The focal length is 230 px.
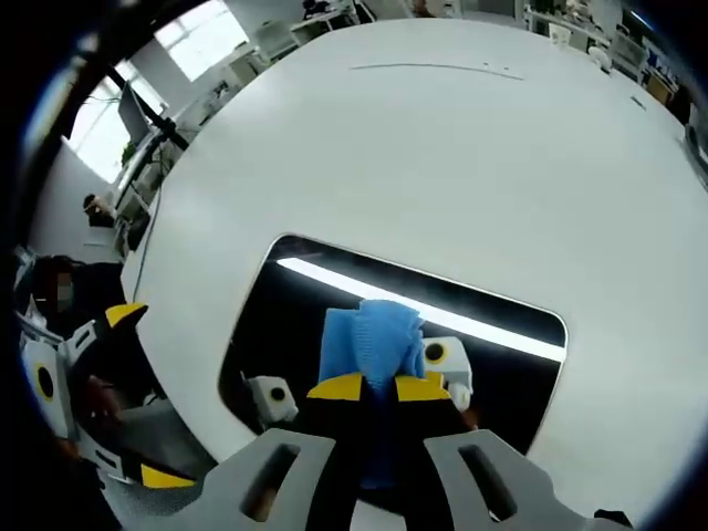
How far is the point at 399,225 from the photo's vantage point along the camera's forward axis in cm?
16.8

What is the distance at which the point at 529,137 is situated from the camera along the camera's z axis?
0.536ft

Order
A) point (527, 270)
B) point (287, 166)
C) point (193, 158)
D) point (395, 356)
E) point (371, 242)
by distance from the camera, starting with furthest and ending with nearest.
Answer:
1. point (193, 158)
2. point (287, 166)
3. point (371, 242)
4. point (527, 270)
5. point (395, 356)

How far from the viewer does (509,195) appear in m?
0.151

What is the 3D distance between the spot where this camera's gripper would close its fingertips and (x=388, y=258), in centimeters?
7.3

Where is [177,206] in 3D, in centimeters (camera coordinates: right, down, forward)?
(-34.4, -11.9, 31.0)

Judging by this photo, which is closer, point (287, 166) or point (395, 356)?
point (395, 356)

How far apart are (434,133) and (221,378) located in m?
0.302

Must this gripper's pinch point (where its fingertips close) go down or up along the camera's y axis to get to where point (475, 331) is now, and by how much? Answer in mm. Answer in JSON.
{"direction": "up", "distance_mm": 20}

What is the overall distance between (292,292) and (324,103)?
279 mm

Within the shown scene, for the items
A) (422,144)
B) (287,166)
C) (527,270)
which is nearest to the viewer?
(527,270)

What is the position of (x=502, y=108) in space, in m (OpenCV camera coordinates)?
(0.156, -0.187, 0.185)

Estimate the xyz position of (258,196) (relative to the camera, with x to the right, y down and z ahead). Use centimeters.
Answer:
(-12.0, -8.3, 22.9)

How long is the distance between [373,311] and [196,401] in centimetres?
21.8

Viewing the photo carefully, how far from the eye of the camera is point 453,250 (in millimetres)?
150

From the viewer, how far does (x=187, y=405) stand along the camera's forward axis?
167 millimetres

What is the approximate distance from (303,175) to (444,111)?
0.169 m

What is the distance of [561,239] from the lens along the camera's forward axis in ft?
0.420

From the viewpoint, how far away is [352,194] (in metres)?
0.190

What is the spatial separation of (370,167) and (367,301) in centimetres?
13.1

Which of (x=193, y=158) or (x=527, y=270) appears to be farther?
(x=193, y=158)

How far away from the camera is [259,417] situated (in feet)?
0.461

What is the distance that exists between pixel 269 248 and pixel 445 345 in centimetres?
15.8

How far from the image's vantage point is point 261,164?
25.2 cm

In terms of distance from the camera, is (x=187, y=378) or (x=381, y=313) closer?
(x=381, y=313)

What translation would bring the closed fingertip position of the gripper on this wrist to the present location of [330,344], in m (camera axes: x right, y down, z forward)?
(-0.032, -0.014, 0.000)

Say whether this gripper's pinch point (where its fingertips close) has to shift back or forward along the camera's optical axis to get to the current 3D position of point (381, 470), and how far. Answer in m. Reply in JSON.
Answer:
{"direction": "back", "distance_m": 0.046}
